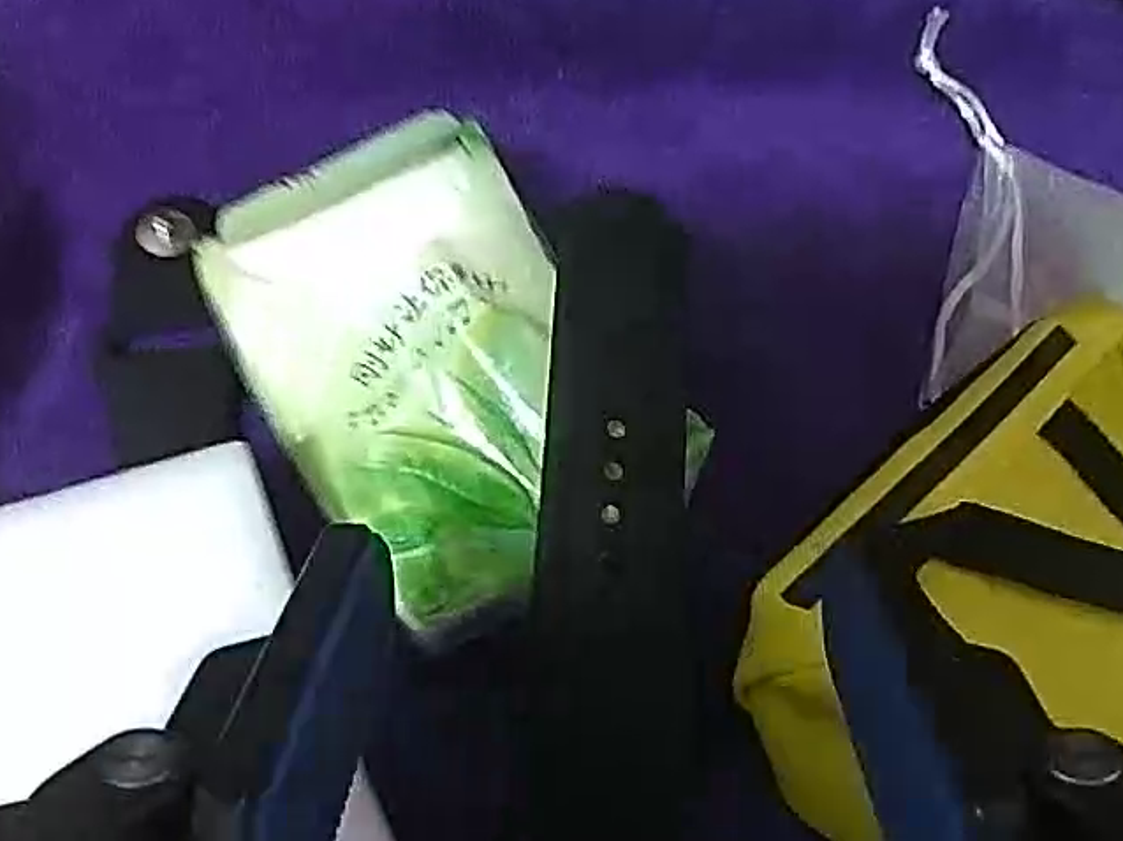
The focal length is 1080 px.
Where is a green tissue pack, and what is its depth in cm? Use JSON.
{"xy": [396, 352], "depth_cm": 15.7}
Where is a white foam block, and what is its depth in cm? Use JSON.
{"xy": [58, 636], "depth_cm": 11.6}
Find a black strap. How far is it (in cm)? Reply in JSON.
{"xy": [606, 461], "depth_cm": 15.2}
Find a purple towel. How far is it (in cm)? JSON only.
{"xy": [798, 108], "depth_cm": 23.3}
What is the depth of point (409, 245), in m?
0.16
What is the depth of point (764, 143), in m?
0.23
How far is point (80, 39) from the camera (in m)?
0.19
